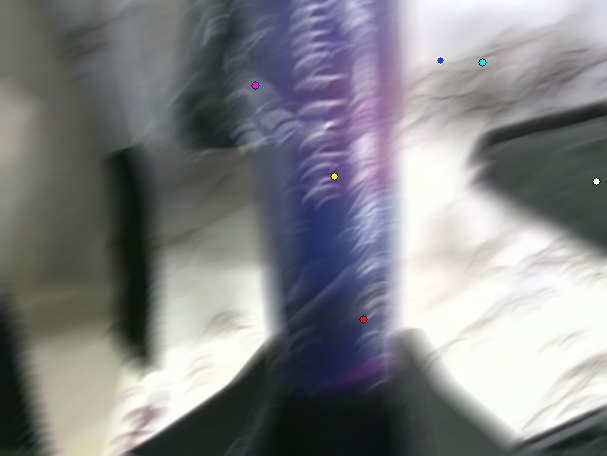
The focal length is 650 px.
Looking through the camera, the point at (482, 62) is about 25cm away.
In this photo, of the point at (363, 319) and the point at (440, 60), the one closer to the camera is the point at (363, 319).
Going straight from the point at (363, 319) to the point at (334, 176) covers 2cm.
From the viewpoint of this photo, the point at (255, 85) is 9cm away.
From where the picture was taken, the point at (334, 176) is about 9cm away.
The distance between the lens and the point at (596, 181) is 16cm.
